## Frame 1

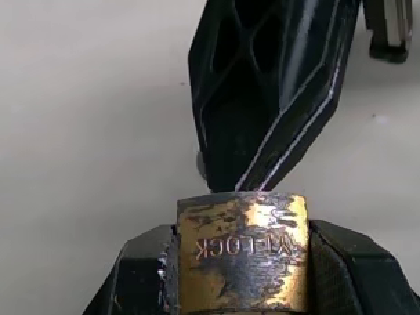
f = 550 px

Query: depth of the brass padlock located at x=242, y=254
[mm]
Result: 88 mm
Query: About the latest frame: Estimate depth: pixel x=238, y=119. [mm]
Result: 99 mm
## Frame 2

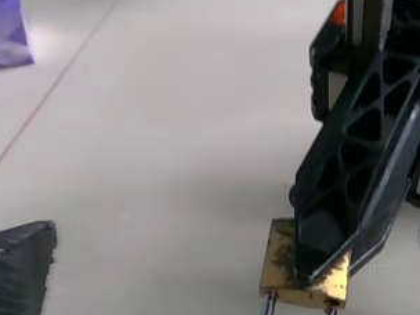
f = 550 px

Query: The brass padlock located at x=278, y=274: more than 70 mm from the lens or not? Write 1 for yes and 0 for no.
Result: 1
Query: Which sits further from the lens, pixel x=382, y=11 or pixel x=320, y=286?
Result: pixel x=382, y=11
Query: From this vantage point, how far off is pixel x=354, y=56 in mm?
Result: 182 mm
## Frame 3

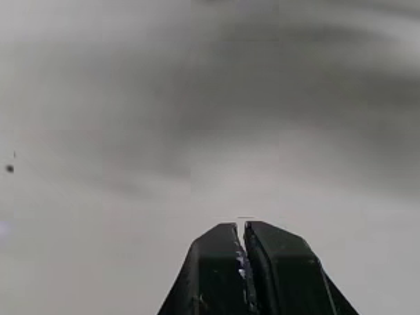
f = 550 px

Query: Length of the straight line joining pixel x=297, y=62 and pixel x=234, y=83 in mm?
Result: 28 mm
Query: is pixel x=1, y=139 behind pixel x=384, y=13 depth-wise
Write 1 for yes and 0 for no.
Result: 0
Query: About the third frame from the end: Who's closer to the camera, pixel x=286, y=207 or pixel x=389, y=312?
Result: pixel x=389, y=312
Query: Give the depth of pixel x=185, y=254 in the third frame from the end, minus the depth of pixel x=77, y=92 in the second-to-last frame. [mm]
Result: -342 mm
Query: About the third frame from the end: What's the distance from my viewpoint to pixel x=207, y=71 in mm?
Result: 102 mm
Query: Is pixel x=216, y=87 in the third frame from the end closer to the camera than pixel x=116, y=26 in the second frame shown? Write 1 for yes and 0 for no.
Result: 1
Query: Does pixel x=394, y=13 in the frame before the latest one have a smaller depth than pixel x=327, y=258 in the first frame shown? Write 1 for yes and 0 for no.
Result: 0
